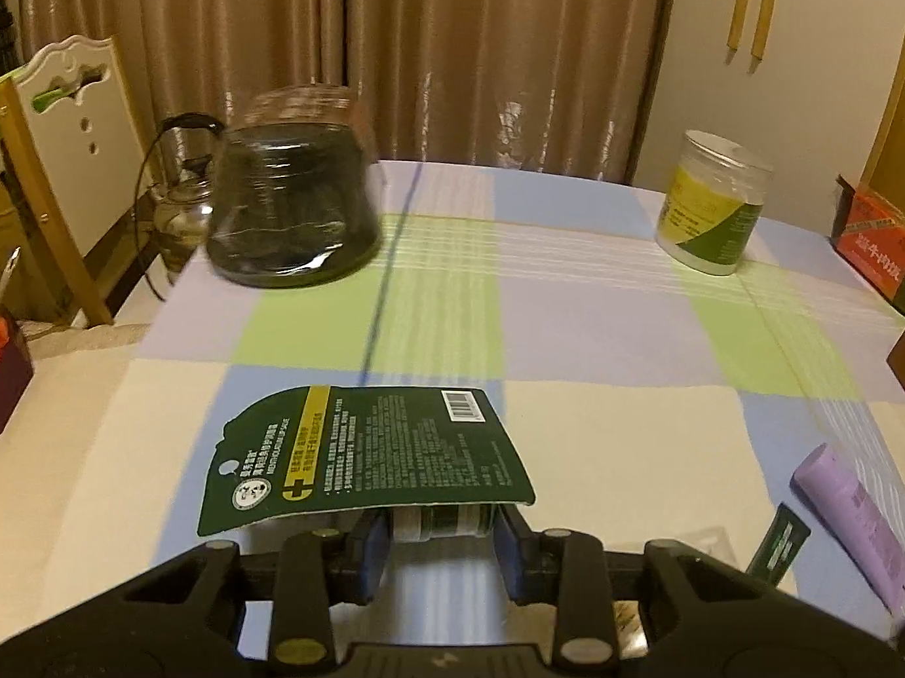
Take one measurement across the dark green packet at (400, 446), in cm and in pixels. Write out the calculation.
True size ~ 10.6 cm
Opposite edges: (210, 465), (507, 436)
Size in pixels = sqrt((507 - 210)**2 + (465 - 436)**2) = 298 px
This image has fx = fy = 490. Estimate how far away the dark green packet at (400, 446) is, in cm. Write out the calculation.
Distance from the camera = focal length * true size / size in pixels = 490 * 10.6 / 298 = 17.4 cm
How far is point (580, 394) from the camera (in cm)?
25.1
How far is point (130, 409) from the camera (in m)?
0.219
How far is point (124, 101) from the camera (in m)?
0.703
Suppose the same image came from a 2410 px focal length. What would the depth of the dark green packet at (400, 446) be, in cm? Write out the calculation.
Distance from the camera = focal length * true size / size in pixels = 2410 * 10.6 / 298 = 85.7 cm
